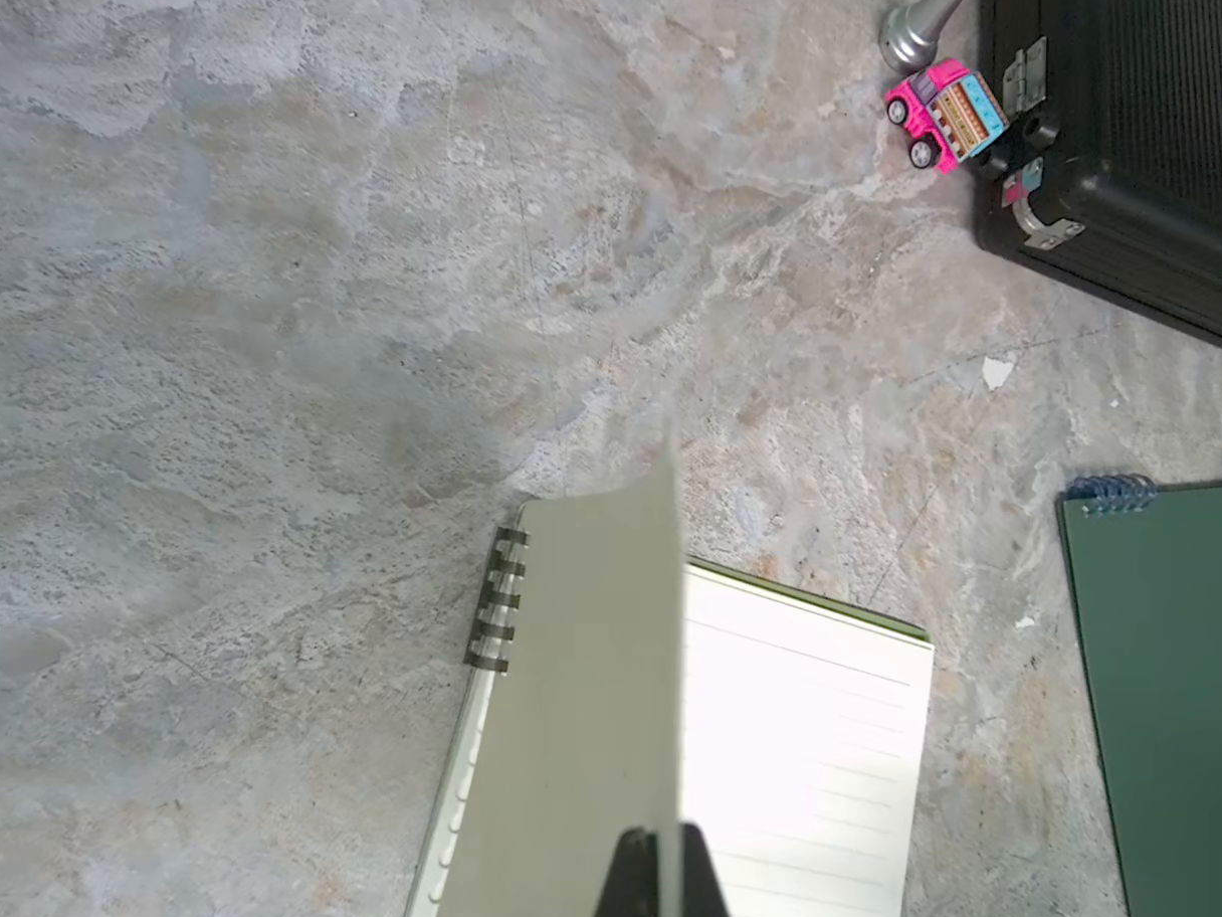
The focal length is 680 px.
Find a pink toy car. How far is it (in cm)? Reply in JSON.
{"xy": [944, 109], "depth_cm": 31.1}
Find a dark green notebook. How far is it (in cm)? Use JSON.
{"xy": [1185, 561], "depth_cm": 35.0}
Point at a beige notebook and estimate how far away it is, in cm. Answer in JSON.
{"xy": [769, 712], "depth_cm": 26.1}
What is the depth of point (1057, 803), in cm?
30.3
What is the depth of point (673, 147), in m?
0.29
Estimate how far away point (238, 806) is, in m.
0.20
